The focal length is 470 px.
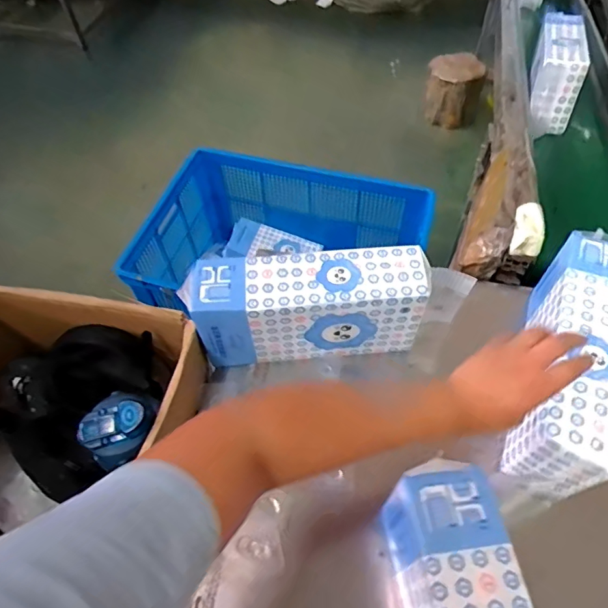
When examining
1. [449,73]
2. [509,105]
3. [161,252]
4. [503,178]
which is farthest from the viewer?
[449,73]

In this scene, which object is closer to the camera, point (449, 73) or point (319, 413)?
point (319, 413)

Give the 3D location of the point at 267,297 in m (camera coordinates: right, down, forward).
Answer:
(-0.050, -0.008, 0.641)

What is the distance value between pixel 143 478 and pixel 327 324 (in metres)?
0.415

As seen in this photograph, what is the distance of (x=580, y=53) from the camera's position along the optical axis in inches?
40.21

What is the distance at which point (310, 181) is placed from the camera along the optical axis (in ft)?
5.938

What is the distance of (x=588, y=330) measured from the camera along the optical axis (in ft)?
1.929

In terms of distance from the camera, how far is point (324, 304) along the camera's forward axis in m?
0.628

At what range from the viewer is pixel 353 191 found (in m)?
1.724

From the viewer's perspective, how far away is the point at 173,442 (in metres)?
0.342

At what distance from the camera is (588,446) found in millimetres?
509

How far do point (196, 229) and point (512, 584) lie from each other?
77.74 inches

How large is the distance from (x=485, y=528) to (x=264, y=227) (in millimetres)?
1785

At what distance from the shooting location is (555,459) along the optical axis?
536 mm

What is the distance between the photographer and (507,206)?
0.892 metres

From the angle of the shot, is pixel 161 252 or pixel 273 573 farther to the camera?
pixel 161 252

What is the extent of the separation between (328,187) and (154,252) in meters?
0.727

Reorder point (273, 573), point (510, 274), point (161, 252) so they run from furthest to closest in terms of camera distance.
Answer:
point (161, 252), point (510, 274), point (273, 573)

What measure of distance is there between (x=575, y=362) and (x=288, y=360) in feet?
1.401

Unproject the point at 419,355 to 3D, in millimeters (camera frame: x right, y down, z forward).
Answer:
(198, 87, 802)

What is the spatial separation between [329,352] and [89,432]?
1.191ft

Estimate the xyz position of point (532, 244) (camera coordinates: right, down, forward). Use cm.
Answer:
(38.1, -9.9, 78.0)

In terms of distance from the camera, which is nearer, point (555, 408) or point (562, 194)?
point (555, 408)
